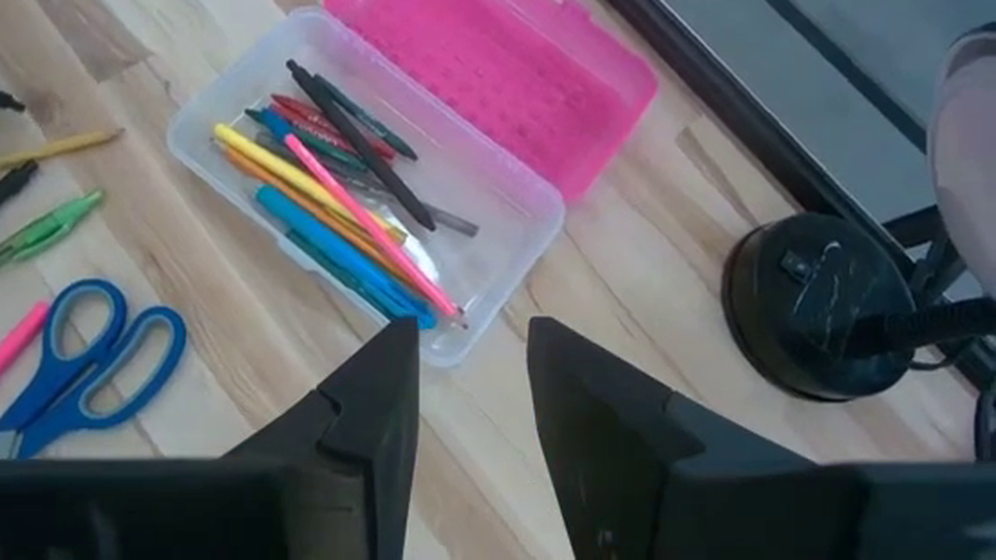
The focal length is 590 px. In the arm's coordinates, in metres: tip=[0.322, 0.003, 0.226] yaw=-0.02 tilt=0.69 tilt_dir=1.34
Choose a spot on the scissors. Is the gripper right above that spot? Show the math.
Scissors: at (49, 412)
Spot straight below the gripper: (365, 401)
Error right in the image: about -0.166 m
Error up in the image: about -0.008 m
Image right, in the arm's axes = (cos(yaw), sin(yaw)) = (cos(-0.02), sin(-0.02)) = (1.000, -0.020)
Image up, in the arm's axes = (-sin(yaw), cos(yaw)) = (0.020, 1.000)
Move = error right * image right + error up * image up = -0.166 * (1.000, -0.020) + (-0.008) * (0.020, 1.000) = (-0.166, -0.005) m
Target = tip + move = (0.322, 0.003) + (-0.166, -0.005) = (0.156, -0.002) m
Length of the move = sqrt((-0.166)^2 + (-0.005)^2) = 0.166 m
Lined up (within 0.02 m)? 0.166 >= 0.02, so no
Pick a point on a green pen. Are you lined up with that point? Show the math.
Green pen: at (46, 232)
Spot straight below the gripper: (365, 401)
Error right in the image: about -0.186 m
Error up in the image: about 0.090 m
Image right, in the arm's axes = (cos(yaw), sin(yaw)) = (cos(-0.02), sin(-0.02)) = (1.000, -0.020)
Image up, in the arm's axes = (-sin(yaw), cos(yaw)) = (0.020, 1.000)
Move = error right * image right + error up * image up = -0.186 * (1.000, -0.020) + 0.090 * (0.020, 1.000) = (-0.184, 0.094) m
Target = tip + move = (0.322, 0.003) + (-0.184, 0.094) = (0.138, 0.097) m
Length of the move = sqrt((-0.184)^2 + 0.094^2) = 0.207 m
Lined up (within 0.02 m)? 0.207 >= 0.02, so no
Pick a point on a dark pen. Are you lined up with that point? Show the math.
Dark pen: at (302, 78)
Spot straight below the gripper: (365, 401)
Error right in the image: about -0.048 m
Error up in the image: about 0.196 m
Image right, in the arm's axes = (cos(yaw), sin(yaw)) = (cos(-0.02), sin(-0.02)) = (1.000, -0.020)
Image up, in the arm's axes = (-sin(yaw), cos(yaw)) = (0.020, 1.000)
Move = error right * image right + error up * image up = -0.048 * (1.000, -0.020) + 0.196 * (0.020, 1.000) = (-0.044, 0.197) m
Target = tip + move = (0.322, 0.003) + (-0.044, 0.197) = (0.278, 0.200) m
Length of the move = sqrt((-0.044)^2 + 0.197^2) = 0.202 m
Lined up (within 0.02 m)? 0.202 >= 0.02, so no
